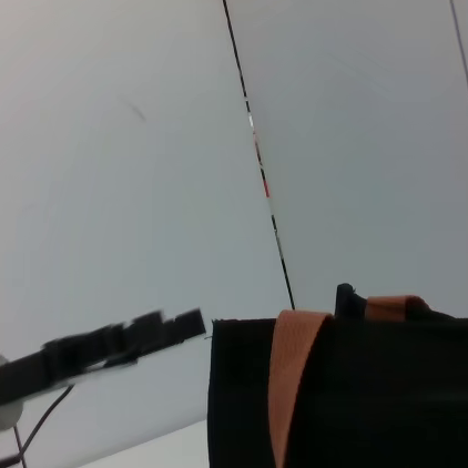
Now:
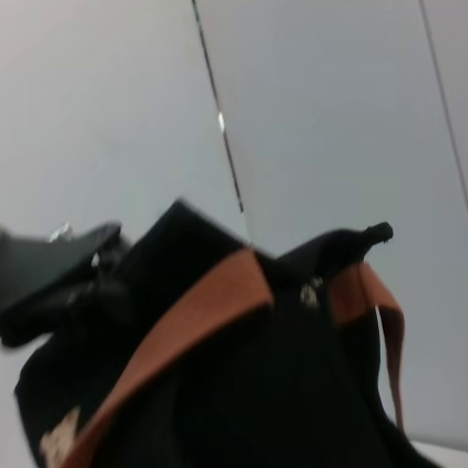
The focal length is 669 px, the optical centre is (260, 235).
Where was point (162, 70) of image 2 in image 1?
[186, 39]
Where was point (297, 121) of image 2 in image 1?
[320, 91]
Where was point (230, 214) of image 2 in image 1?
[252, 183]
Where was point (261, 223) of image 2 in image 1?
[282, 193]
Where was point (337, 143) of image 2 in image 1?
[360, 114]
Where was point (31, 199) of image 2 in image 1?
[59, 167]
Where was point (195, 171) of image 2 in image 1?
[218, 140]
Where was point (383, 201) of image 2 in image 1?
[404, 172]
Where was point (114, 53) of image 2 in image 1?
[139, 22]
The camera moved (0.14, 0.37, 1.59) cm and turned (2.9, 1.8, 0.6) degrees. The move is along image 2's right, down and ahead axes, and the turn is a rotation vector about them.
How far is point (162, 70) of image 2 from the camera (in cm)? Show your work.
In image 1: (186, 39)
Lens distortion: small
With the camera's turn undone = (186, 39) rotated by (-2.9, -1.8, -0.6) degrees = (164, 75)
Disparity in y = 75 - 70 = 5 px, too small to triangulate
Depth by eye ≈ 94.9 cm
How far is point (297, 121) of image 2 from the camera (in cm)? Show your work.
In image 1: (320, 91)
Lens distortion: small
With the camera's turn undone = (320, 91) rotated by (-2.9, -1.8, -0.6) degrees = (297, 126)
Disparity in y = 126 - 121 = 5 px, too small to triangulate
Depth by eye ≈ 82.2 cm
